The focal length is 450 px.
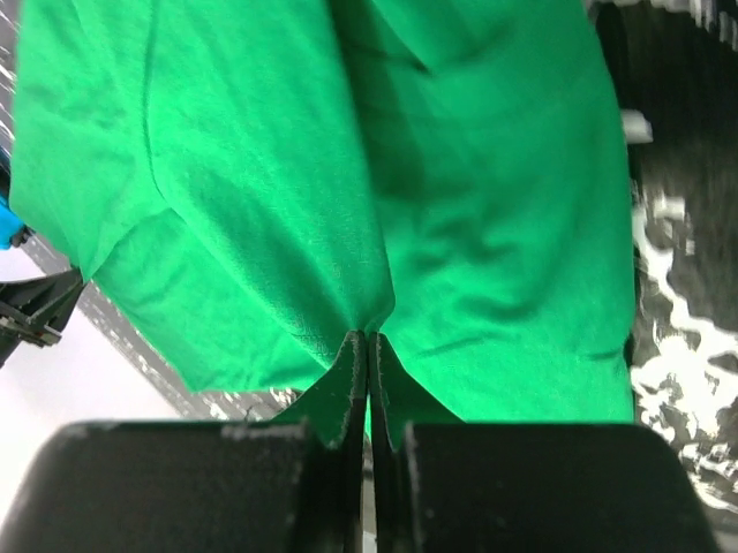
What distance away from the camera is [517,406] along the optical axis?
0.217 m

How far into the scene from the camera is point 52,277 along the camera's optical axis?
0.522 meters

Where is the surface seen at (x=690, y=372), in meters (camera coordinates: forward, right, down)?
(0.156, 0.111, 0.032)

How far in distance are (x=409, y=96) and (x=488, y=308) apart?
0.086m

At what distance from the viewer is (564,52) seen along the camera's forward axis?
0.111m

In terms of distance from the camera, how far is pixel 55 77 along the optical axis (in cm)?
28.7

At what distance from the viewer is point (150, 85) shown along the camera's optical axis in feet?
0.726

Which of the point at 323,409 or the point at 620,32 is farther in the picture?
the point at 620,32

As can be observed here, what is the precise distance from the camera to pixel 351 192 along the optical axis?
0.161m

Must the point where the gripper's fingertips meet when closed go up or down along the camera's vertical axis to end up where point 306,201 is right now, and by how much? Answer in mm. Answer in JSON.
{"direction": "up", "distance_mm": 50}

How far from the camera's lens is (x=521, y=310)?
0.169 metres

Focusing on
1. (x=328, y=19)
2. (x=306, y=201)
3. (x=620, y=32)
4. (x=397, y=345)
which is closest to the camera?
(x=620, y=32)

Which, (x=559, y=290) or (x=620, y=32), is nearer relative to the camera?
(x=620, y=32)

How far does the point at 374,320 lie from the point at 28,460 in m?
0.842

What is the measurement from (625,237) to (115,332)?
75.9 cm

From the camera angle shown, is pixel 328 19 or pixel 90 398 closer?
pixel 328 19

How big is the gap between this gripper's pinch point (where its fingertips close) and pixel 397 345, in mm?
91

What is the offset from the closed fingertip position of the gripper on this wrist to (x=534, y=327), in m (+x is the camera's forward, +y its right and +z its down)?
(0.020, 0.062, -0.002)

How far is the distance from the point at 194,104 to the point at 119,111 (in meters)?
0.098

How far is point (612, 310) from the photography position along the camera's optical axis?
0.148 meters

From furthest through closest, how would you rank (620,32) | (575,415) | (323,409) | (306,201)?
(575,415)
(306,201)
(620,32)
(323,409)

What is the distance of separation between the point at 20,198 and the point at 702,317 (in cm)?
59.3

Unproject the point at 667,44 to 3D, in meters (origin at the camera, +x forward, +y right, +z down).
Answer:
(0.105, 0.069, -0.056)

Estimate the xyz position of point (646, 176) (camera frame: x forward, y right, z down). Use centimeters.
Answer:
(12.6, 7.7, -2.9)

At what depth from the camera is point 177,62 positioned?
19.7cm

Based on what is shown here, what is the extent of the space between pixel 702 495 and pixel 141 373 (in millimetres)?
844

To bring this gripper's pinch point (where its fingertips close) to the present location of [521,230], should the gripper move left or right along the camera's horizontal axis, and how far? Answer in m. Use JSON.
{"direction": "right", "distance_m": 0.051}
